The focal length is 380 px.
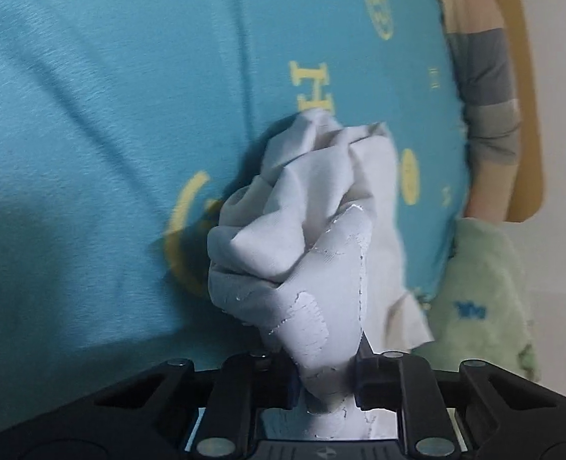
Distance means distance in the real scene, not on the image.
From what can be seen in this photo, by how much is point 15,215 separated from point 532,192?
50.11 inches

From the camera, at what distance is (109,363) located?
13.9 cm

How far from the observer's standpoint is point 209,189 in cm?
18.4

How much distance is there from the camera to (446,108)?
58.9 centimetres

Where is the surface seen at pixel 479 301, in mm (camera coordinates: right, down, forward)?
(300, 109, 509)

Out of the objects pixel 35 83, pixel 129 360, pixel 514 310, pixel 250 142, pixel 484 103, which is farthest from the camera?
pixel 484 103

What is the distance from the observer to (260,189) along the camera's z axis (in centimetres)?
16.8

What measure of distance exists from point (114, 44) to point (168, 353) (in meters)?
0.141

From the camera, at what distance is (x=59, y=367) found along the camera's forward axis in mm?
120

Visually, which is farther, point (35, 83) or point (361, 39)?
point (361, 39)

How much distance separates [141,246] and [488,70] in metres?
0.752

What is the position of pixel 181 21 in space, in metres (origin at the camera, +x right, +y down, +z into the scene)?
(-0.053, -0.104, 0.161)

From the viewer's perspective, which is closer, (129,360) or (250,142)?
(129,360)

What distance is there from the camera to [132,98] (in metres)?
0.143

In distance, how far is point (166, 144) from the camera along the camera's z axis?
0.527 ft

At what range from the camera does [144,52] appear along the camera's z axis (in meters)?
0.146

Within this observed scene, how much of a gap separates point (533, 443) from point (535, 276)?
4.908 ft

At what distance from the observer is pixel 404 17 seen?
0.424m

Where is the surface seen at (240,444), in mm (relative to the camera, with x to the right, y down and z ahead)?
(-9, 39, 60)

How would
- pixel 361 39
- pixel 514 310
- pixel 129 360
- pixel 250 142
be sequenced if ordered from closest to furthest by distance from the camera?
pixel 129 360 → pixel 250 142 → pixel 361 39 → pixel 514 310

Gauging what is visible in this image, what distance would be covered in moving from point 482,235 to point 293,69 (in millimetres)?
475

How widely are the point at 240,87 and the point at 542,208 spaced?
4.212 ft

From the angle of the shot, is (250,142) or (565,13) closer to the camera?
(250,142)
